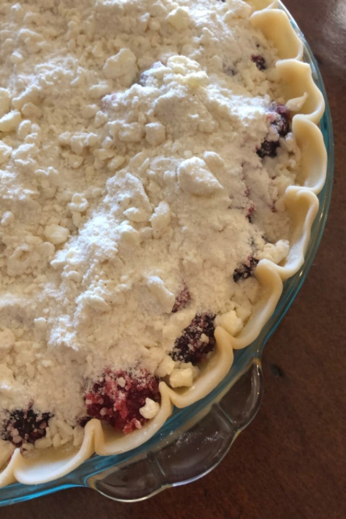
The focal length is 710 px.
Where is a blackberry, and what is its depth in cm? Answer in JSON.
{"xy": [195, 340], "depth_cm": 23.6}
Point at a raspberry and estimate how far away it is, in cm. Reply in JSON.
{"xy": [122, 398], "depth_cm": 23.1}
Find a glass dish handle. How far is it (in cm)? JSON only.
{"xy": [187, 445], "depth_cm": 24.3}
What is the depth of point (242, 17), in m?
0.27
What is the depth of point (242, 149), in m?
0.25
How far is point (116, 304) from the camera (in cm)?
23.2
